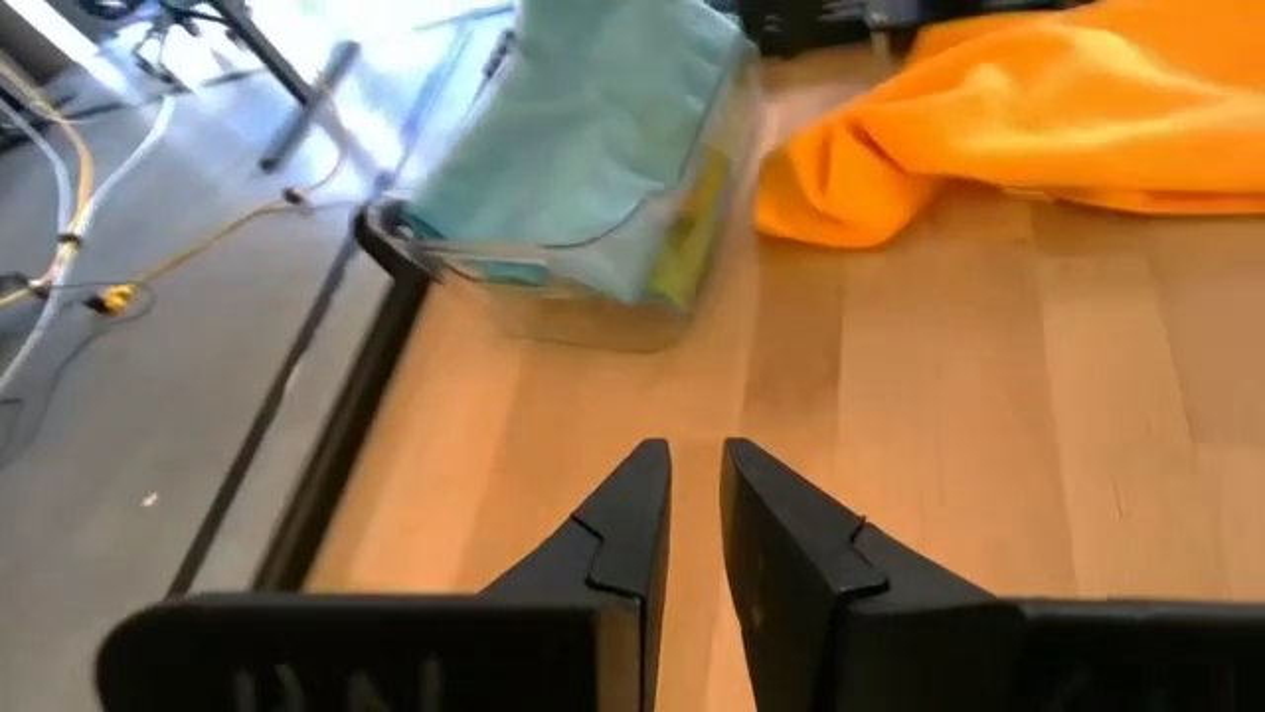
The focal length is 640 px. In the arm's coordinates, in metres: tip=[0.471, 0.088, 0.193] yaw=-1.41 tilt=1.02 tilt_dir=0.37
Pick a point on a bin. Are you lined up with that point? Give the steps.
Bin: at (572, 315)
Where the gripper would land, going straight down: (815, 681)
Error right in the picture ≈ -0.113 m
Error up in the picture ≈ 0.211 m
Picture right, in the arm's axes = (cos(yaw), sin(yaw)) = (cos(-1.41), sin(-1.41)) = (0.160, -0.987)
Picture up, in the arm's axes = (-sin(yaw), cos(yaw)) = (0.987, 0.160)
Move = error right · picture right + error up · picture up = -0.113 · (0.160, -0.987) + 0.211 · (0.987, 0.160) = (0.190, 0.145) m
Goal = tip + move = (0.471, 0.088) + (0.190, 0.145) = (0.661, 0.233) m
Distance to move = √(0.190² + 0.145²) = 0.239 m
Lined up (within 0.02 m)? 0.239 ≥ 0.02, so no
